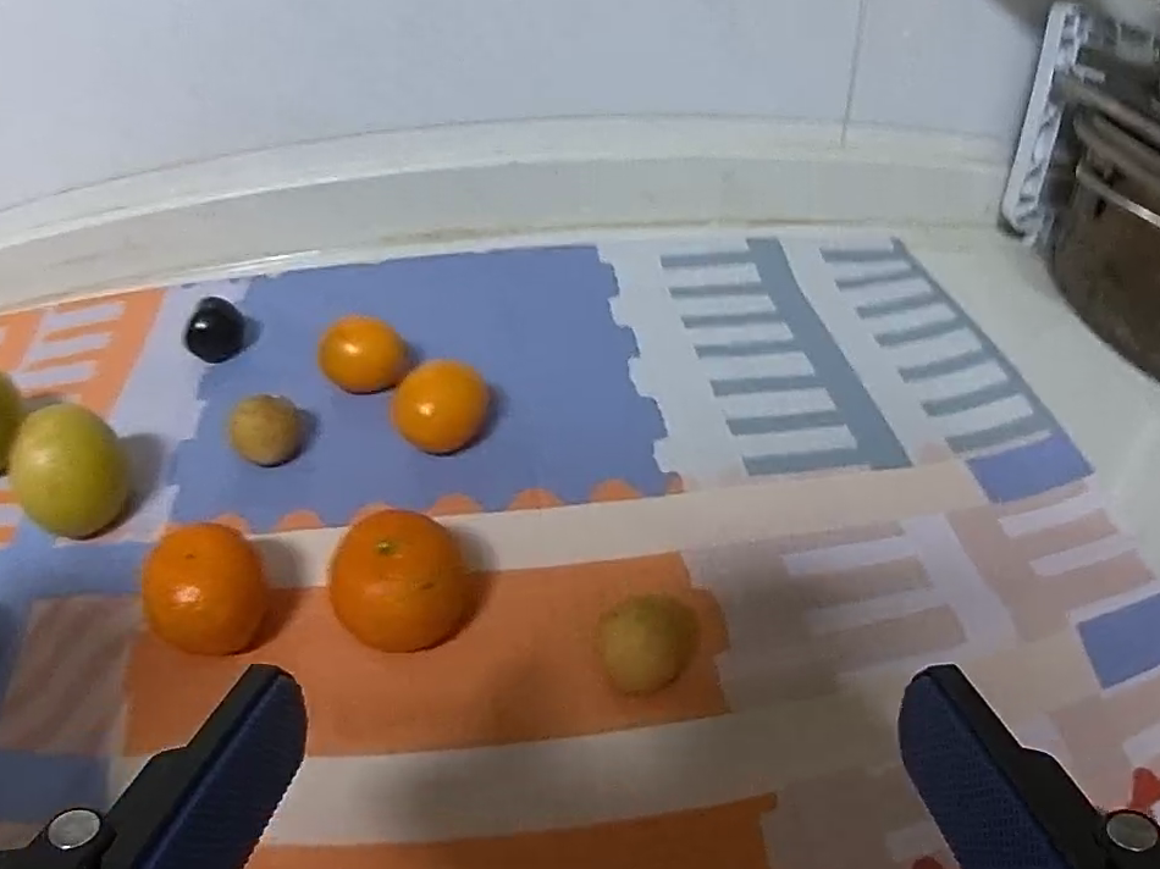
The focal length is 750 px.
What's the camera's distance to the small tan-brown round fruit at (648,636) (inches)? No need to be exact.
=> It's 8 in away.
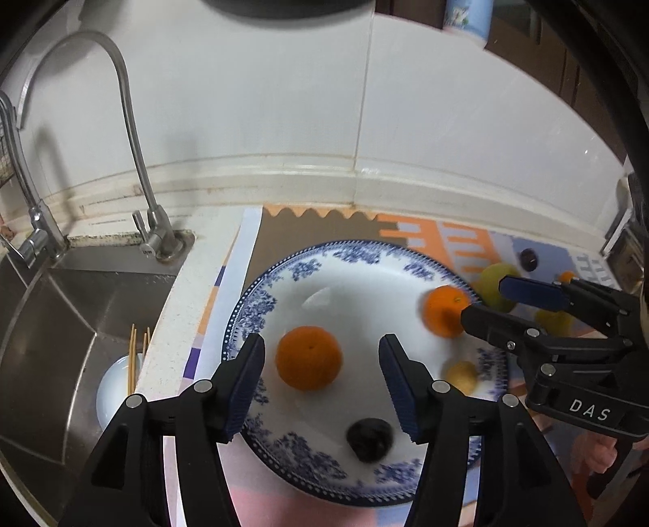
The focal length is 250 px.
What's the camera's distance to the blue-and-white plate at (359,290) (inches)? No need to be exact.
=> It's 8 in away.
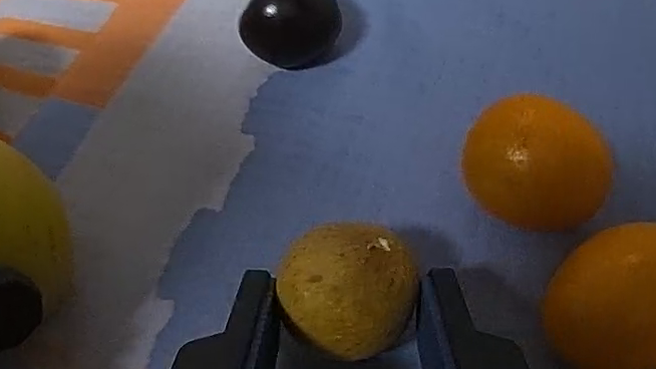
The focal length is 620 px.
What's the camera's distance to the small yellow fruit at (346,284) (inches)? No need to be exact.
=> It's 4 in away.
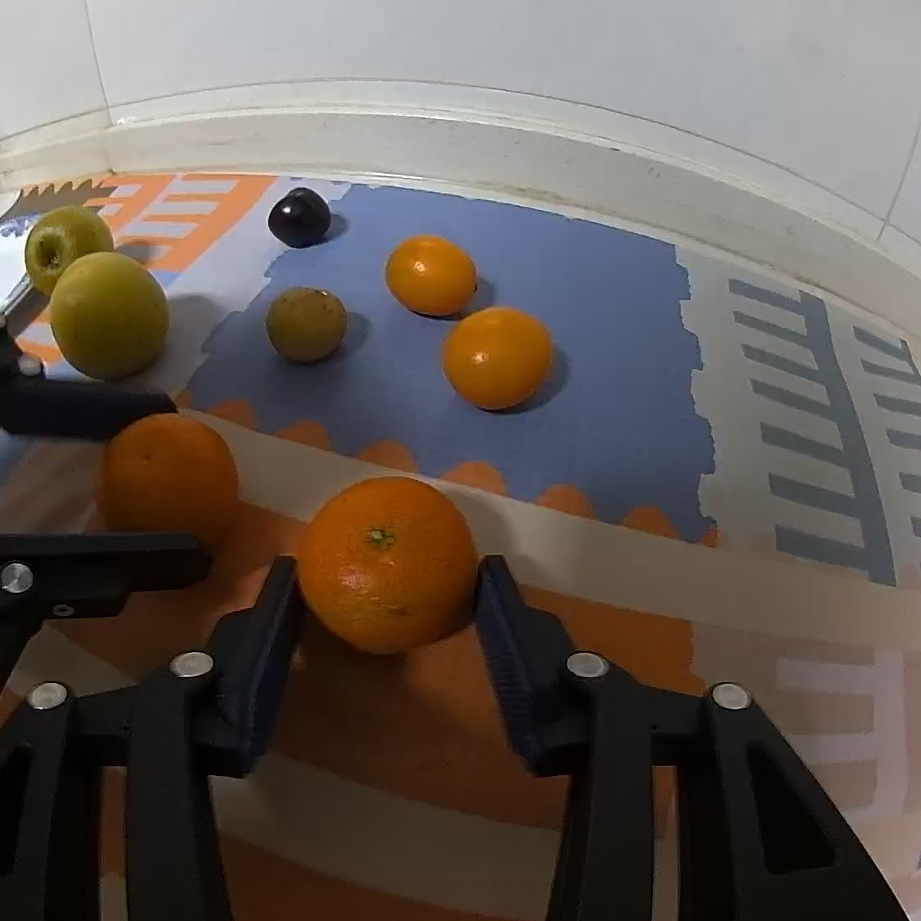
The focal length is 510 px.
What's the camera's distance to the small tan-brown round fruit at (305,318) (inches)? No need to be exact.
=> It's 7 in away.
